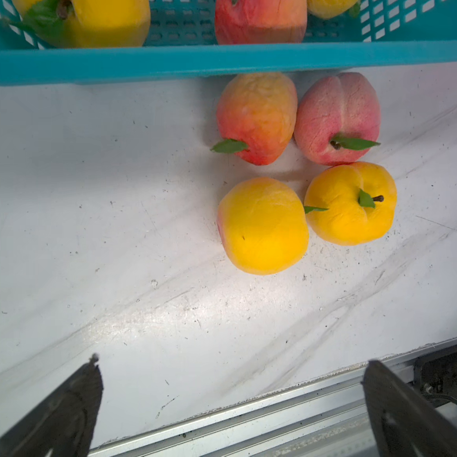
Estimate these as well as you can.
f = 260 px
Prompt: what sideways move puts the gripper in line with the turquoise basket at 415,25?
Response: right by 16.6 cm

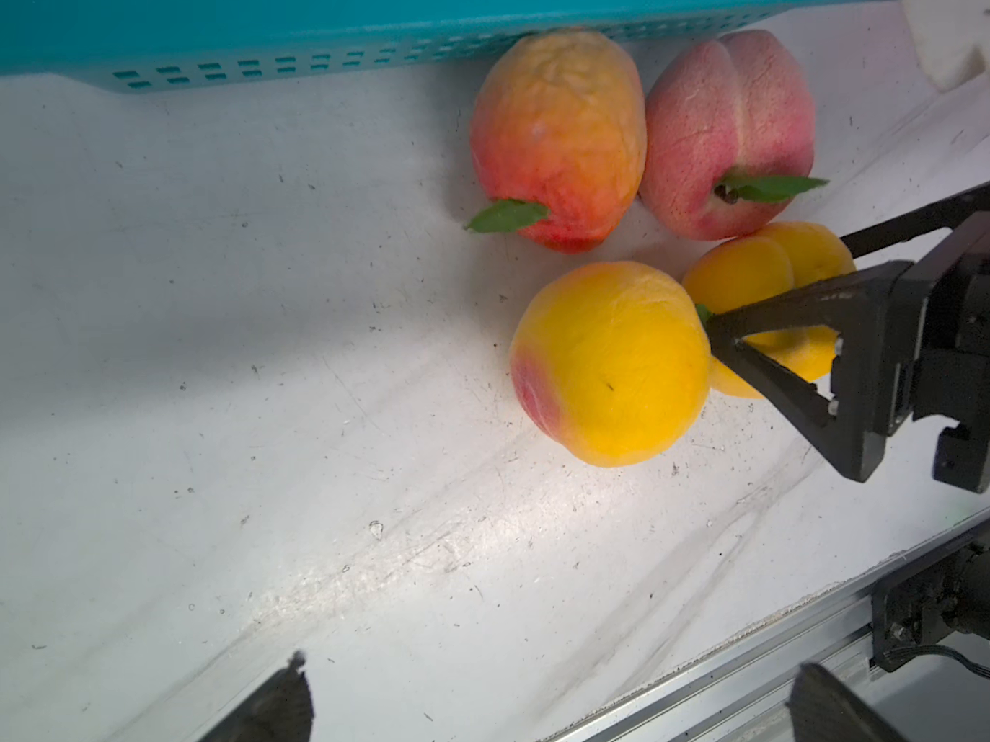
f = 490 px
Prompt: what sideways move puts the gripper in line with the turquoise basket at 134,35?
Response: left by 6.9 cm

